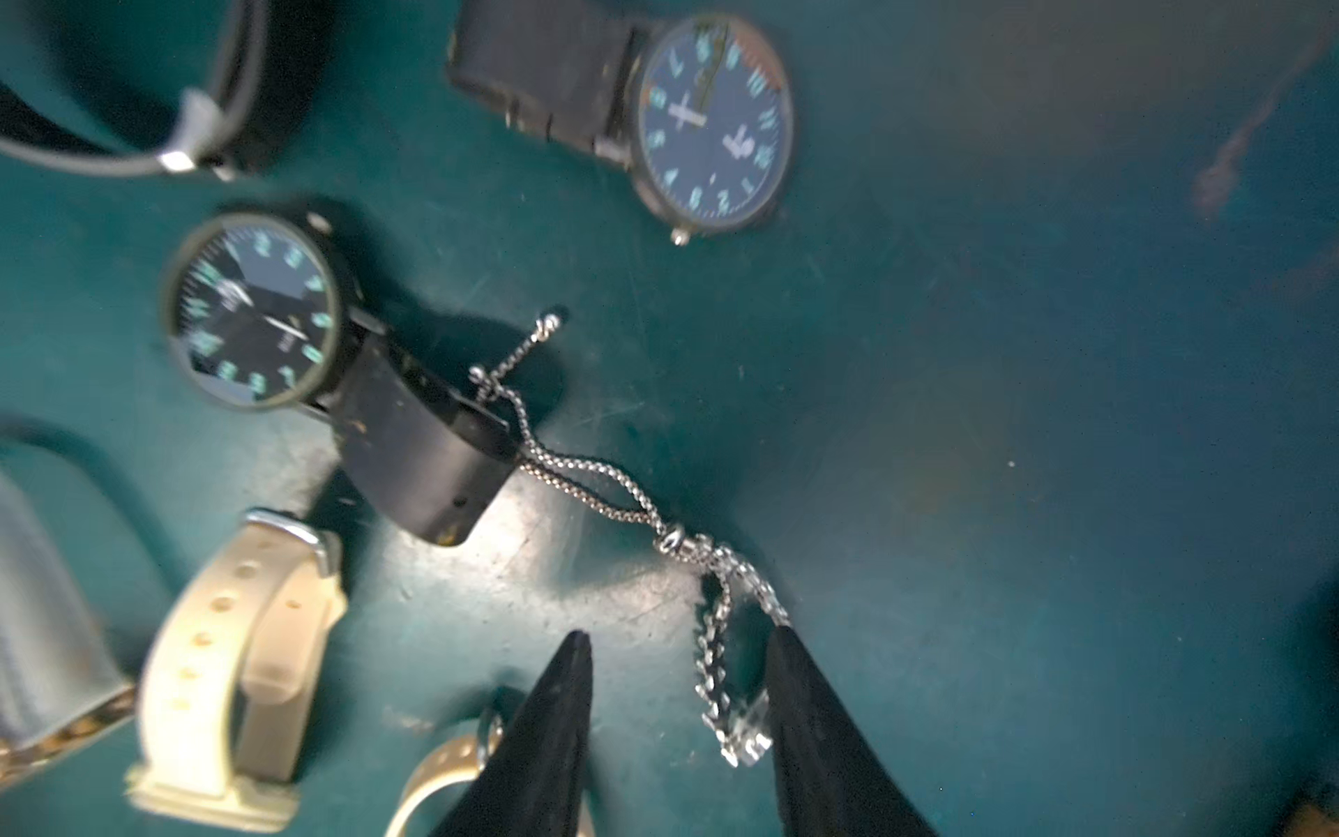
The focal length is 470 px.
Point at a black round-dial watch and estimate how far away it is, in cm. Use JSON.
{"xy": [254, 311], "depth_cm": 10.1}
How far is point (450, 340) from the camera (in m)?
0.116
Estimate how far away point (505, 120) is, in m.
0.110
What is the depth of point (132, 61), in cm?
10.2
